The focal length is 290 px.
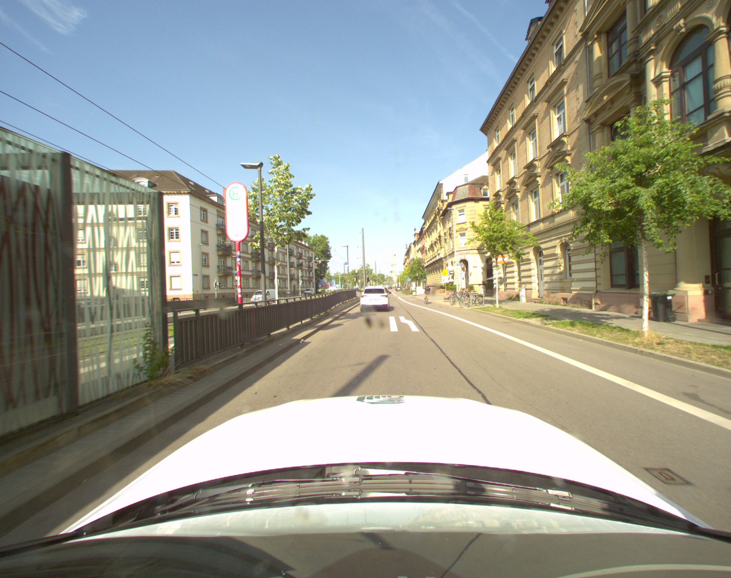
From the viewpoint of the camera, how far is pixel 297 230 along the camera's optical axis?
1004cm

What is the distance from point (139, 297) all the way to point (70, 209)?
1.25 meters

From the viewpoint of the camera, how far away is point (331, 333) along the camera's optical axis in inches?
379

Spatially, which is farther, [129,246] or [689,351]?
[689,351]

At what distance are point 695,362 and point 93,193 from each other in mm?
9470

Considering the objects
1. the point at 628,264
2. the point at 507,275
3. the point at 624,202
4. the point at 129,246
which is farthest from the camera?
the point at 507,275

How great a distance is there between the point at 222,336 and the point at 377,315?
11463 millimetres

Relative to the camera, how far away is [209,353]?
518 cm

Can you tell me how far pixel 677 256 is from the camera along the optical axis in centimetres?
893

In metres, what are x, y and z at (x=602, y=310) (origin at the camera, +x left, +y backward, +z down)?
(-10.64, -12.54, 0.94)

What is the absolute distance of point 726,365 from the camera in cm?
477

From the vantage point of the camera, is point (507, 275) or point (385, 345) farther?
point (507, 275)

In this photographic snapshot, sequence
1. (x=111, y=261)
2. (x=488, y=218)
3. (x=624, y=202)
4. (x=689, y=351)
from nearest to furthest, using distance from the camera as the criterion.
(x=111, y=261) → (x=689, y=351) → (x=624, y=202) → (x=488, y=218)

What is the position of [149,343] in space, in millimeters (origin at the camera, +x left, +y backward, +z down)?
(2874, -4014, 720)

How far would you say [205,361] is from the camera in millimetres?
5089

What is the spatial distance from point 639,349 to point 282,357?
792cm

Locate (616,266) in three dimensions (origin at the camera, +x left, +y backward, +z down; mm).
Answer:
(-11104, -12326, -980)

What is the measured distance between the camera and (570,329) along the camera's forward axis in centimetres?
902

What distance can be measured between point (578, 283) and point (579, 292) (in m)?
0.46

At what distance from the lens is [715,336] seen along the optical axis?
6.64m

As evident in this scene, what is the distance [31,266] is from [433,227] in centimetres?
6139

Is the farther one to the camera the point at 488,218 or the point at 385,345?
the point at 488,218

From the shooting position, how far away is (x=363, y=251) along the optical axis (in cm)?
4110
